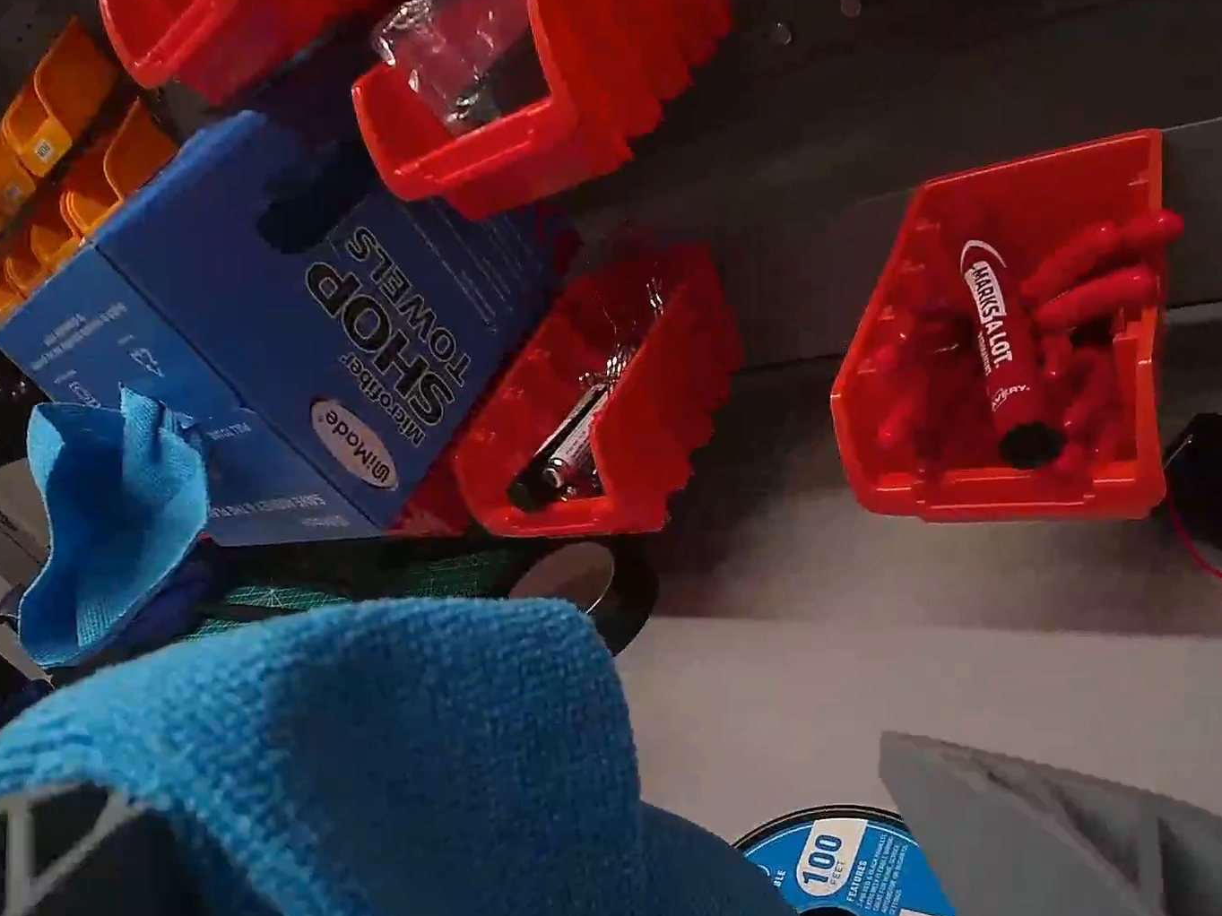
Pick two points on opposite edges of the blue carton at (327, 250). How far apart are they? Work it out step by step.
True span ≈ 18.1 cm
Edge pixels: (200, 130), (479, 394)
Span in pixels = sqrt((479 - 200)^2 + (394 - 130)^2) = 384 px
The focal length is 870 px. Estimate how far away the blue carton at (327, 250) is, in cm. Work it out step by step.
Depth = focal length * true span / span in pixels = 870 * 18.1 / 384 = 41.0 cm
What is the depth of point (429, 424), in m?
0.44
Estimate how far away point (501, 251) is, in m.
0.48
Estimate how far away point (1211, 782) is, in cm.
28.5
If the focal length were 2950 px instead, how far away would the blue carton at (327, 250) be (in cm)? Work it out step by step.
Depth = focal length * true span / span in pixels = 2950 * 18.1 / 384 = 139.0 cm
